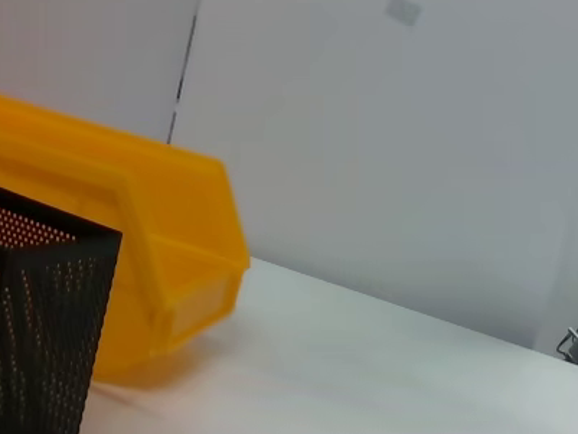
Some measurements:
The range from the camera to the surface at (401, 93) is 33.1 inches.
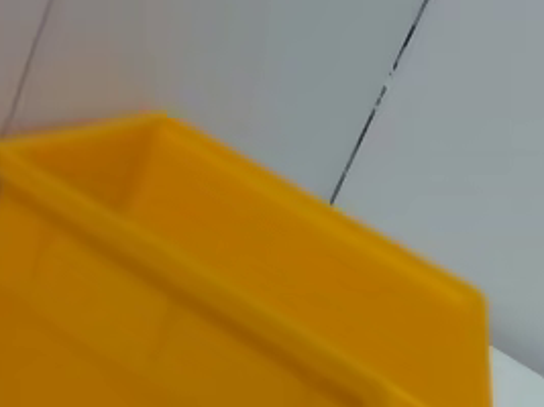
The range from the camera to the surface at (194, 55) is 24.4 inches.
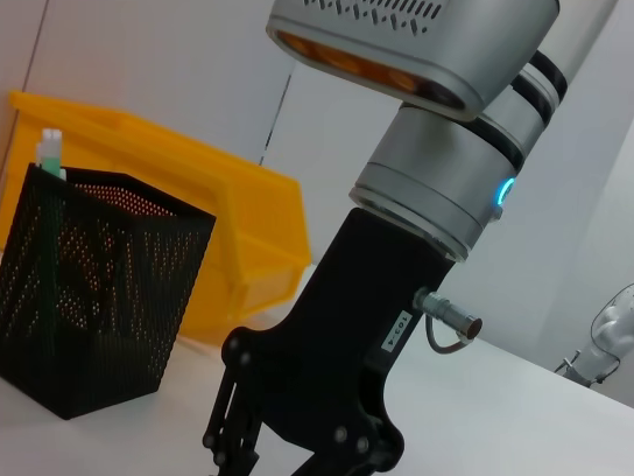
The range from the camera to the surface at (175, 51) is 27.4 inches.
